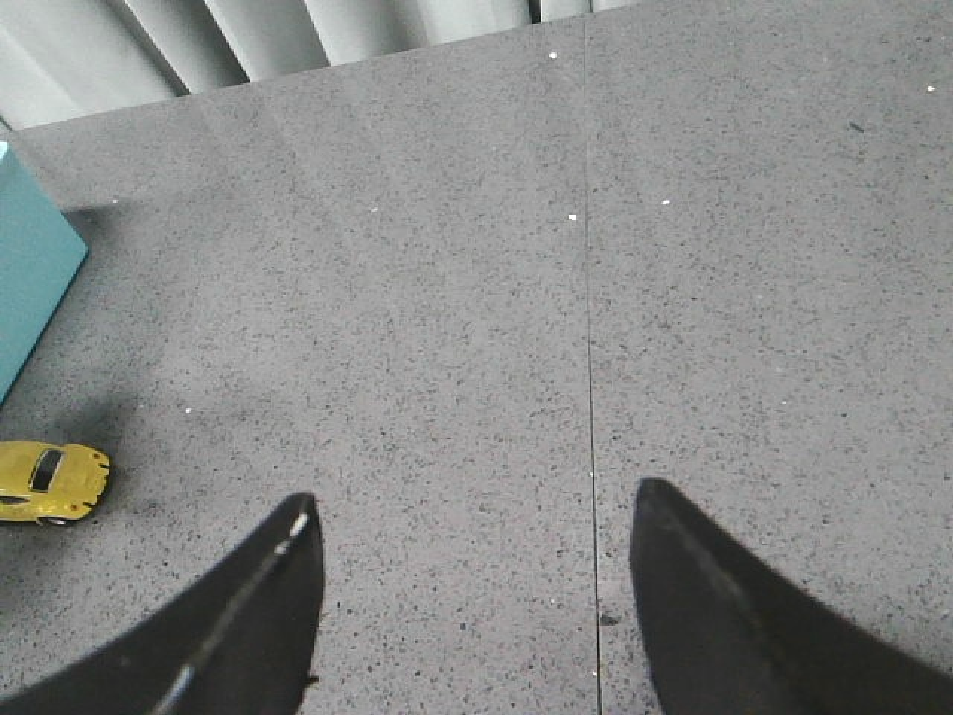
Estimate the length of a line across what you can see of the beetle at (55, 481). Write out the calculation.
Physical span ≈ 4.6 cm
Endpoints: (55, 444), (55, 523)
Span in the image = 523 - 444 = 79 px
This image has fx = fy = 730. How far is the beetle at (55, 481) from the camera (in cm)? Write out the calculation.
Depth = focal length × physical span / span in the image = 730 × 4.6 / 79 = 42.5 cm
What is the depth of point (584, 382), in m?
0.402
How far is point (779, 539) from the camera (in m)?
0.327
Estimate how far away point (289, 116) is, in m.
0.638
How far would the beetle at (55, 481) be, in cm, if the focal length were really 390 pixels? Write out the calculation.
Depth = focal length × physical span / span in the image = 390 × 4.6 / 79 = 22.7 cm
